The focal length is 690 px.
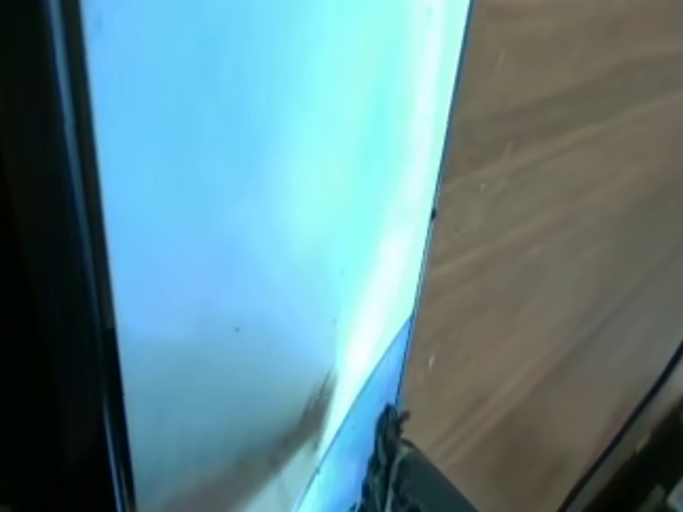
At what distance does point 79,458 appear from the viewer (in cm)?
8.1

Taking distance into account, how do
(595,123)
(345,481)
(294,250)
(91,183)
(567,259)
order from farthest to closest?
(567,259) > (595,123) > (345,481) > (294,250) > (91,183)

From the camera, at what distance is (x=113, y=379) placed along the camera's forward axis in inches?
2.92

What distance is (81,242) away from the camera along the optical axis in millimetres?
65

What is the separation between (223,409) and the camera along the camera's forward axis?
9.3 centimetres

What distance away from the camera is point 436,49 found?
0.10 metres

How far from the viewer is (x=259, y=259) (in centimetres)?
8.7

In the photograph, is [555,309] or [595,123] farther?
[555,309]

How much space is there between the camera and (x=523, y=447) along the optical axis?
0.887 ft

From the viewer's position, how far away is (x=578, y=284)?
22.8 cm

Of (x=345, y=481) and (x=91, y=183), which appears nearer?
(x=91, y=183)

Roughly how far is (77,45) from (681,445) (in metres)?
0.53

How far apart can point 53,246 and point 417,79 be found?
58mm

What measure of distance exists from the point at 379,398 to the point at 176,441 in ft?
0.17

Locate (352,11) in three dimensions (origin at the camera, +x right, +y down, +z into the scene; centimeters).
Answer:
(0.1, -3.0, 8.4)

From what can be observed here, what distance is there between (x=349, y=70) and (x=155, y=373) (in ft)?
0.15

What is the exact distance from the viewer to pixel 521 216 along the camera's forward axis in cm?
16.9

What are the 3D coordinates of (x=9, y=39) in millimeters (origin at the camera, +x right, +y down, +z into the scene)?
(-29, -19, 56)

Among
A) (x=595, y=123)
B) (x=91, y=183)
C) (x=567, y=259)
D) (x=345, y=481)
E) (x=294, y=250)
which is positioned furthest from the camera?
(x=567, y=259)

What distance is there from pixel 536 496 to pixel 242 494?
0.824ft

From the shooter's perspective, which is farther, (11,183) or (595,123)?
(595,123)

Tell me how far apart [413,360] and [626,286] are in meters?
0.14

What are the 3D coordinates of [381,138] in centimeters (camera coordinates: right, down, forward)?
(0.5, -1.7, 10.0)
